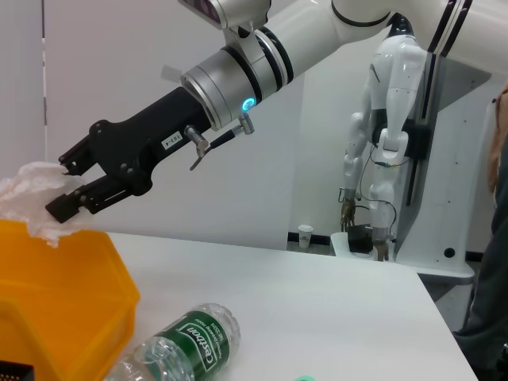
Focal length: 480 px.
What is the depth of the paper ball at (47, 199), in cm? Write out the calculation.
True span ≈ 6.3 cm
Edges: (29, 233), (65, 169)
Span in pixels = √((65 − 29)² + (233 − 169)²) = 73 px
Depth = focal length × true span ÷ span in pixels = 480 × 6.3 ÷ 73 = 41.4 cm
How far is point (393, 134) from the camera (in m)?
1.76
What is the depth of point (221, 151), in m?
0.76
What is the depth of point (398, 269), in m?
0.73
